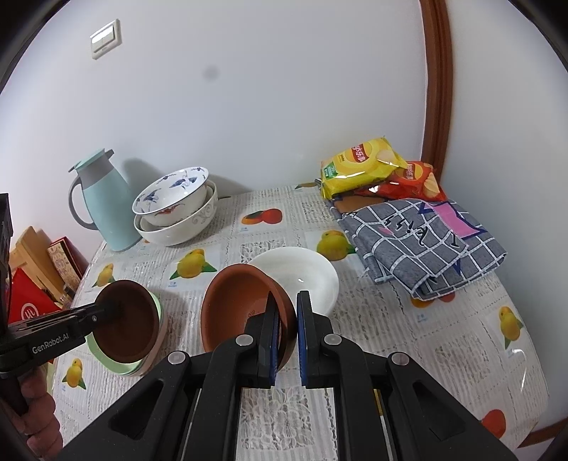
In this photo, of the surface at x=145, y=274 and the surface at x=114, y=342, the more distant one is the surface at x=145, y=274.
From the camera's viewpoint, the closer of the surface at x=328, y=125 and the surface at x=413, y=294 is the surface at x=413, y=294.
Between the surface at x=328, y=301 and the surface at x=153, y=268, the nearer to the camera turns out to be the surface at x=328, y=301.
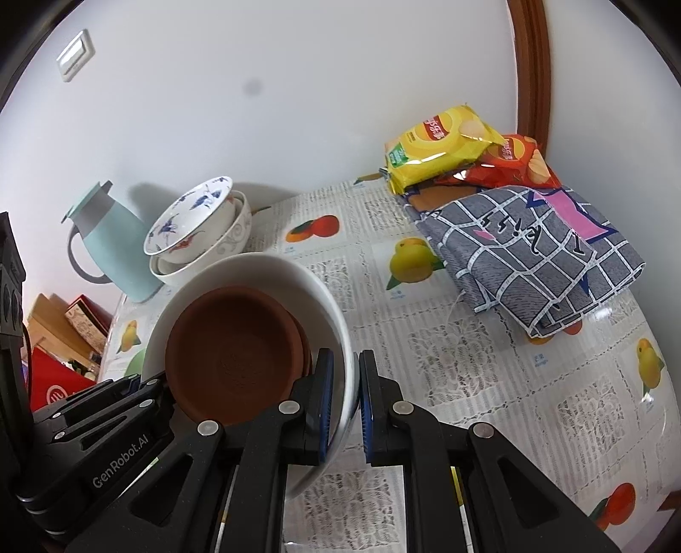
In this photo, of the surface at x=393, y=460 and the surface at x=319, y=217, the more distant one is the surface at x=319, y=217.
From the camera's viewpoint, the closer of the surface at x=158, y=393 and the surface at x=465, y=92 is the surface at x=158, y=393.
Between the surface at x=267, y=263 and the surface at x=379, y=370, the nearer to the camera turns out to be the surface at x=267, y=263.
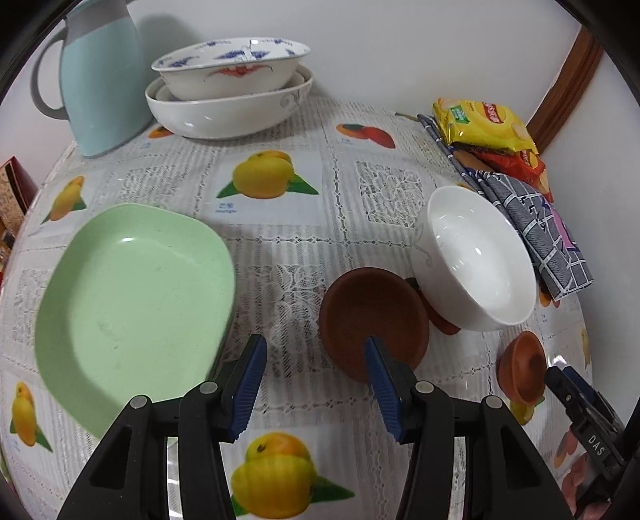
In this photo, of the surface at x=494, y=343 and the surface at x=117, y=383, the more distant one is the surface at x=494, y=343.
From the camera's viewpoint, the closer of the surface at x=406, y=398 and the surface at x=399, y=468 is the surface at x=406, y=398.
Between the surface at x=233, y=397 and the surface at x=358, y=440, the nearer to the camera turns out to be the surface at x=233, y=397.
